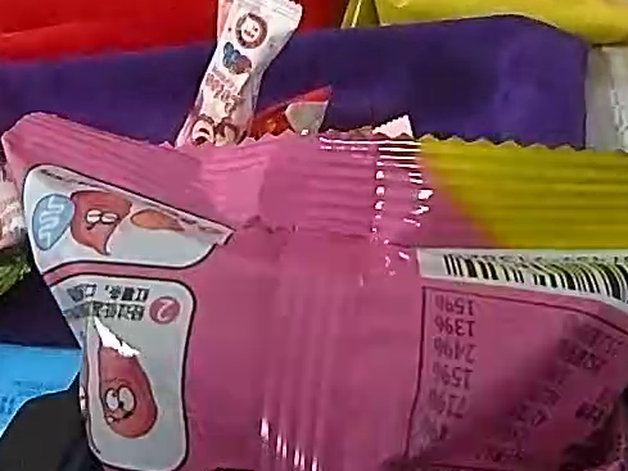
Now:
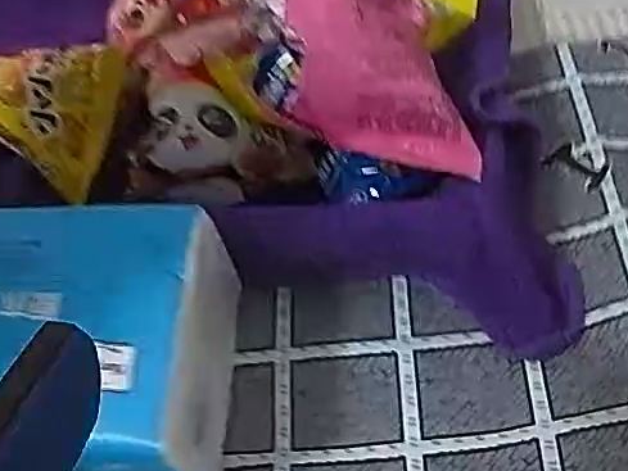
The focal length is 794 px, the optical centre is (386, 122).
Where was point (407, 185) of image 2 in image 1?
hidden
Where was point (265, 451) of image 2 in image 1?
out of view
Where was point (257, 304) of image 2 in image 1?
hidden
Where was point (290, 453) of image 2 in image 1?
out of view
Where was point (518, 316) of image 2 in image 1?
hidden
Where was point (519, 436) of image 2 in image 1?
out of view
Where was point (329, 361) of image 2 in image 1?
out of view
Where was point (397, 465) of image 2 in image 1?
out of view
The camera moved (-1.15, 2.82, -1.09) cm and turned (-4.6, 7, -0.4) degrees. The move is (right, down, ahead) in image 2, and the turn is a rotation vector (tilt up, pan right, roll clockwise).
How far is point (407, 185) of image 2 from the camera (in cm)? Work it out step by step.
In image 1: hidden, so can't triangulate
Depth ≈ 28.4 cm
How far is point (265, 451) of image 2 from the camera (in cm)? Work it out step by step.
In image 1: out of view, so can't triangulate
Depth ≈ 24.2 cm
